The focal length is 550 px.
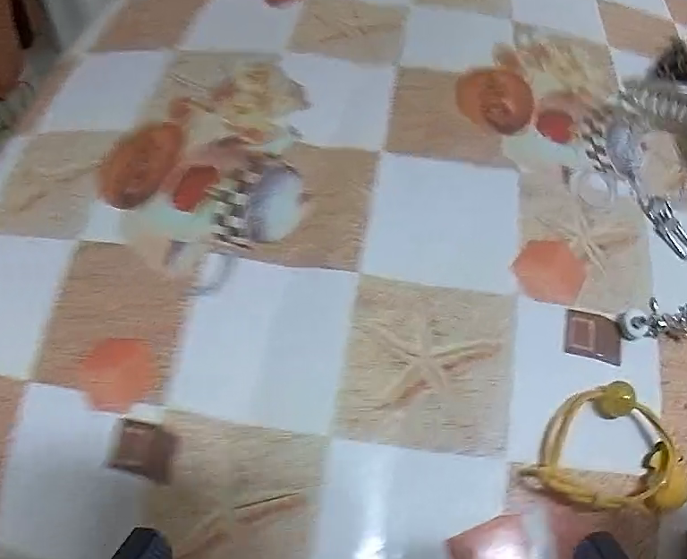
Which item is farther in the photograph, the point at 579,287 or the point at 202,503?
the point at 579,287

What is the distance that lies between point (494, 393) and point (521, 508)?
0.139ft

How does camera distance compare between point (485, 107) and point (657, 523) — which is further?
point (485, 107)

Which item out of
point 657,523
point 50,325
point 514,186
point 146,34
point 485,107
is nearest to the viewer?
point 657,523

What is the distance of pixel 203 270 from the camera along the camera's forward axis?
0.712 feet

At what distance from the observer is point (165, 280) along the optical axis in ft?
0.704

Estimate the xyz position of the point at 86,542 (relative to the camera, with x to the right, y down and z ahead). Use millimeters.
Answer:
(-93, 89, 165)

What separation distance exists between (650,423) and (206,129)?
232 mm

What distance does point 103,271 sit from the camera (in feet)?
0.713

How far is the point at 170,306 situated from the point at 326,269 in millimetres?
63

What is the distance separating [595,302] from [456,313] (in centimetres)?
5.9

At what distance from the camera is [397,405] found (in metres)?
0.189

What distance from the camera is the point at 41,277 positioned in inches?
8.54

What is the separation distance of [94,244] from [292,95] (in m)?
0.119

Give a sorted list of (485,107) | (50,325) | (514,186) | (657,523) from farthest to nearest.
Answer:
1. (485,107)
2. (514,186)
3. (50,325)
4. (657,523)

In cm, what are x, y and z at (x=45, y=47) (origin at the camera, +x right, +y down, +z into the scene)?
(-44.6, -37.2, 70.0)

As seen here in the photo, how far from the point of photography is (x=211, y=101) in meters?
0.265

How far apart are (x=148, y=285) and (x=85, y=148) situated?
0.095 m

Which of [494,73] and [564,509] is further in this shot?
[494,73]

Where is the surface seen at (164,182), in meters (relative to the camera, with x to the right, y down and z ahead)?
(-0.081, -0.046, 0.240)

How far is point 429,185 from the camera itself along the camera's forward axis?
9.34 inches

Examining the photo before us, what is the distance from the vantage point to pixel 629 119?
263 mm

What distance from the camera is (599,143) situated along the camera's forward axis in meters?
0.253
